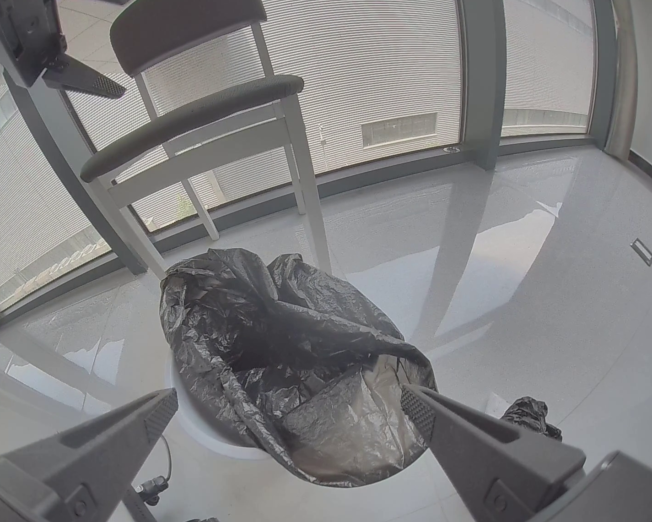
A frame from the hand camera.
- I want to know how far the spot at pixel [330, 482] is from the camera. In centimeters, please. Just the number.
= 12.0
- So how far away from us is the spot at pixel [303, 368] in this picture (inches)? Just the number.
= 9.3
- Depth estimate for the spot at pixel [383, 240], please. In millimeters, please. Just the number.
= 687
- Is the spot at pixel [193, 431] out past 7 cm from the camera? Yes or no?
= yes
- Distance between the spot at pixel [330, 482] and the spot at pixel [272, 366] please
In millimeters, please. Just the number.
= 153
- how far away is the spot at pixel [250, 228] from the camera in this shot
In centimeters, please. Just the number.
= 81.7
